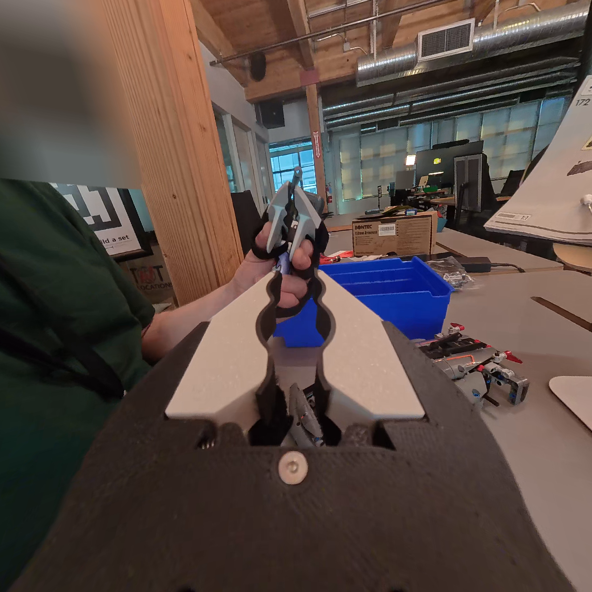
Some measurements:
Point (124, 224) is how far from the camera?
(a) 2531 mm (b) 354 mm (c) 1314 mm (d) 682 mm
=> d
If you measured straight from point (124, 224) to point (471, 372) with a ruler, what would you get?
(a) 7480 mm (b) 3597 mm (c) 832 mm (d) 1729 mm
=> c
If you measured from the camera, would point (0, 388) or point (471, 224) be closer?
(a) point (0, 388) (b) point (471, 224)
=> a
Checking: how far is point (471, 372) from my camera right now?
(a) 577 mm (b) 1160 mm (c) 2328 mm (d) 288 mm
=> d
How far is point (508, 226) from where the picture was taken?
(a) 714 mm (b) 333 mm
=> b
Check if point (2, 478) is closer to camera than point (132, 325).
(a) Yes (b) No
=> a
